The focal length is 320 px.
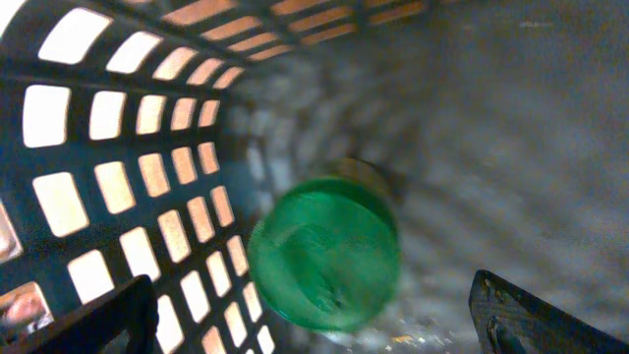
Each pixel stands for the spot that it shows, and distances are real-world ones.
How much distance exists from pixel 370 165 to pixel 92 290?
0.156 meters

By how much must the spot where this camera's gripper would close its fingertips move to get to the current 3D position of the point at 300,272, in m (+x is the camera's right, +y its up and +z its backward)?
(-0.006, -0.005, -0.036)

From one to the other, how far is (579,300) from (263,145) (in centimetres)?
22.7

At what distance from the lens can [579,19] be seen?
165 millimetres

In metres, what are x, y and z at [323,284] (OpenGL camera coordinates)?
(0.003, -0.044, -0.130)

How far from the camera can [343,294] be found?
0.426 ft

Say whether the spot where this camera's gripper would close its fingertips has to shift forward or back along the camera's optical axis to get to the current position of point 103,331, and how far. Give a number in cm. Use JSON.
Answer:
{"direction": "back", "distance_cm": 2.2}

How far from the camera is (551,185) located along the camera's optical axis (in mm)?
188

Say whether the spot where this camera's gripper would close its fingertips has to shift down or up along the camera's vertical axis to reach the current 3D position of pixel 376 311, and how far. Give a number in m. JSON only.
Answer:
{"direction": "down", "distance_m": 0.022}

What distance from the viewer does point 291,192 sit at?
14.0cm

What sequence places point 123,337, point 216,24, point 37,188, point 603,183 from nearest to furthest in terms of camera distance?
point 123,337
point 37,188
point 216,24
point 603,183

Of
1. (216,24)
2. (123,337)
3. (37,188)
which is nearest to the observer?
(123,337)

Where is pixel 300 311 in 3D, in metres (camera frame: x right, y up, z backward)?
(-0.007, -0.057, -0.136)

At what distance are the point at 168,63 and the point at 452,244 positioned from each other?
0.194 meters

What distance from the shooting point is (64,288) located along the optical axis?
0.113m

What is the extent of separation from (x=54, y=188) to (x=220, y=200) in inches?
3.82

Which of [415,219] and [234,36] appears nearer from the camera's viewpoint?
[234,36]

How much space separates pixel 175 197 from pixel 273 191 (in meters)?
0.071

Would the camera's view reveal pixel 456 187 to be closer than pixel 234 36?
No

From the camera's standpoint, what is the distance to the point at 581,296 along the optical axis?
200 mm

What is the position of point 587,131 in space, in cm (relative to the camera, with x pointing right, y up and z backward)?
(15.2, 2.6, -17.7)

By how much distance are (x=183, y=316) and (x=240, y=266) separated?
55 mm

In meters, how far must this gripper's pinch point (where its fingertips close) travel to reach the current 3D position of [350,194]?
0.049

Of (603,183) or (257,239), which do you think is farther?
(603,183)

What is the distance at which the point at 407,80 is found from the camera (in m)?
0.189

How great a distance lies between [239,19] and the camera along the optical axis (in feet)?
0.428

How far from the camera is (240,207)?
21.9cm
